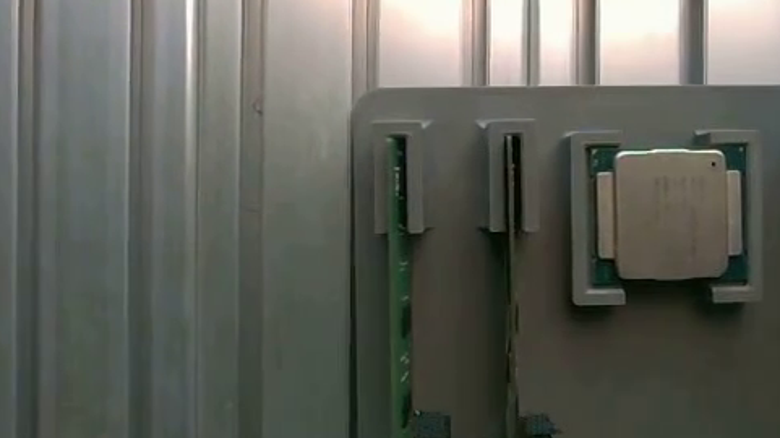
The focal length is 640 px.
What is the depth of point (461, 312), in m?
0.223
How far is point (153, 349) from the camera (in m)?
0.225
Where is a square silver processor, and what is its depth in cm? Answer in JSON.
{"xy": [670, 192], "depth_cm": 21.1}
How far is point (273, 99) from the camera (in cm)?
22.8
